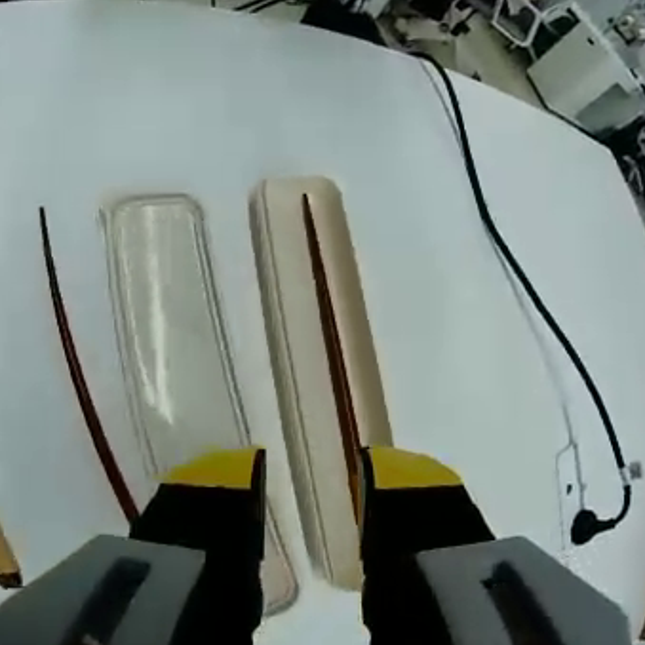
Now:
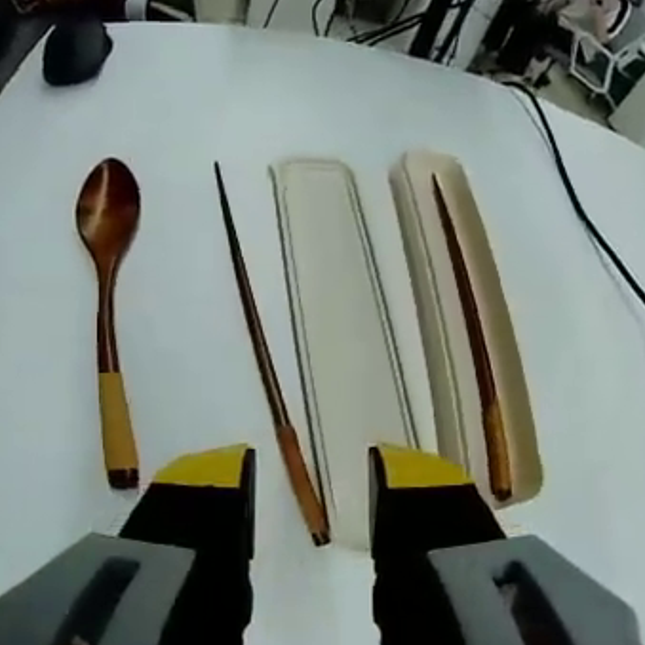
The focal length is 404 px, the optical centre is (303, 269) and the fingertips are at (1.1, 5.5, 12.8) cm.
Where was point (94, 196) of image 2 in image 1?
out of view
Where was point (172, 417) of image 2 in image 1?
[33, 519]
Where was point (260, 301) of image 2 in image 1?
[90, 378]
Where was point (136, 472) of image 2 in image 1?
[17, 576]
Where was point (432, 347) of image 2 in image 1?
[286, 402]
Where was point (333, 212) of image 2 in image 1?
[175, 258]
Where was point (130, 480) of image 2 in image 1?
[14, 583]
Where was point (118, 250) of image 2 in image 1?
out of view
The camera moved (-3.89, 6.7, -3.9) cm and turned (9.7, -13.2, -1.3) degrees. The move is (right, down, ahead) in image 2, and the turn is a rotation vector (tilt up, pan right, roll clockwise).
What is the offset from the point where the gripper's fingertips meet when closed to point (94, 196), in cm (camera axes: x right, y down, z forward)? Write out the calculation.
Match in image 1: out of view, so can't triangulate
Estimated depth ≈ 20.8 cm
Right of the camera ≈ -12.1 cm
Down from the camera ≈ -4.2 cm
Offset = (right, down, depth) - fingertips = (-12.1, -4.2, 20.8) - (1.1, 5.5, 12.8) = (-13.2, -9.7, 8.0) cm
Between the fingers? no
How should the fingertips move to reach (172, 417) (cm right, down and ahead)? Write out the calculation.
Match in image 1: (33, 519)
Lens distortion: too large to triangulate
Estimated depth ≈ 17.4 cm
Right of the camera ≈ -6.2 cm
Down from the camera ≈ 7.0 cm
Offset = (right, down, depth) - fingertips = (-6.2, 7.0, 17.4) - (1.1, 5.5, 12.8) = (-7.3, 1.5, 4.6) cm
Between the fingers? no
